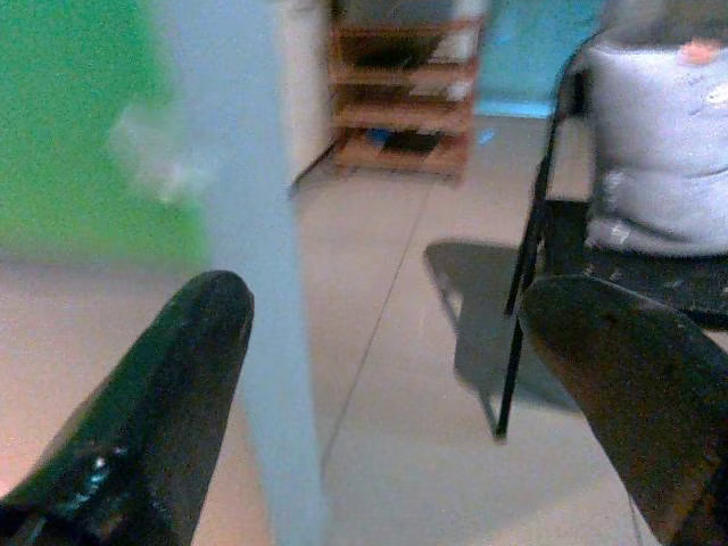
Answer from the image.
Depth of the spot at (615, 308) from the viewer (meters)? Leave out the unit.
0.078
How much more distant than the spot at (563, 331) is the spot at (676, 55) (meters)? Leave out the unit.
0.705
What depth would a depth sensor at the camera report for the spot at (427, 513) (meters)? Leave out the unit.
0.806
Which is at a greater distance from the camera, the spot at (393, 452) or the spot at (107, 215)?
spot at (393, 452)
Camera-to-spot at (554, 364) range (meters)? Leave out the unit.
0.094
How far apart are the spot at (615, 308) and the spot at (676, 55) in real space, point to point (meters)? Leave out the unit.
0.948
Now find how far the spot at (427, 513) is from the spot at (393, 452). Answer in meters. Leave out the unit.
0.128
